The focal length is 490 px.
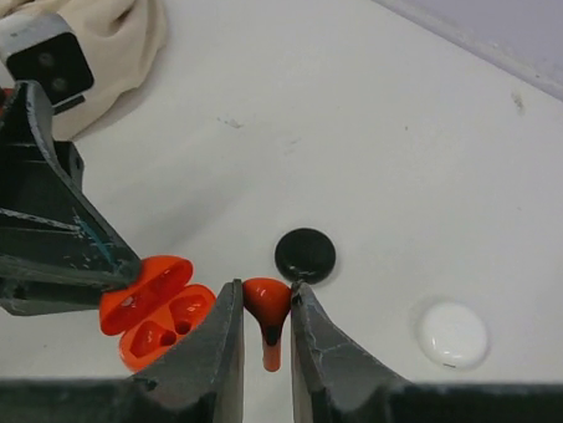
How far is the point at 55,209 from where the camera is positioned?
214 millimetres

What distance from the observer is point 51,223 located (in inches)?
8.14

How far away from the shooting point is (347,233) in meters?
0.415

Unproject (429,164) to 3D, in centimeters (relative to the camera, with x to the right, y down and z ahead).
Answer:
(13.9, -4.3, 46.0)

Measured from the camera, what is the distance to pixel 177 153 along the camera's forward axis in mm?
470

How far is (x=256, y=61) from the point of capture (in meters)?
0.553

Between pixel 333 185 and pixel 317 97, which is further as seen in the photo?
pixel 317 97

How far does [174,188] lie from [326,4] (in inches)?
13.02

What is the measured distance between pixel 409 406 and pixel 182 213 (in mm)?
407

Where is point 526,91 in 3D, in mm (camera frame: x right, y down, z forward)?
(259, -127, 521)

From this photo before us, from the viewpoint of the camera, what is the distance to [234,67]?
0.546 meters

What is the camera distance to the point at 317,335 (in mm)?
98

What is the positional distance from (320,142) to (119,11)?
0.779 feet

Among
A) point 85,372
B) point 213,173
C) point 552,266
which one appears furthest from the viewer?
point 213,173

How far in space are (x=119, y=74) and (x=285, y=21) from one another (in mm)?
219

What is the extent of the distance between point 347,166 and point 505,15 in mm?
246

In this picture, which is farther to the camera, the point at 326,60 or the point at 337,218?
the point at 326,60

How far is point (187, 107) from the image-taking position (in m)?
0.510

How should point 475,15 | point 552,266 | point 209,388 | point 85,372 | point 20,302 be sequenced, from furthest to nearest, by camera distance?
point 475,15 → point 552,266 → point 85,372 → point 20,302 → point 209,388

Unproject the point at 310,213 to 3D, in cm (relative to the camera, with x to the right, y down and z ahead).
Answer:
(2.5, 0.2, 42.8)

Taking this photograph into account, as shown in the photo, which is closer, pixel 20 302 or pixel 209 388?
pixel 209 388

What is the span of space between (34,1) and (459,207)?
498mm

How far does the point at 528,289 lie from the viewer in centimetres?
38.2
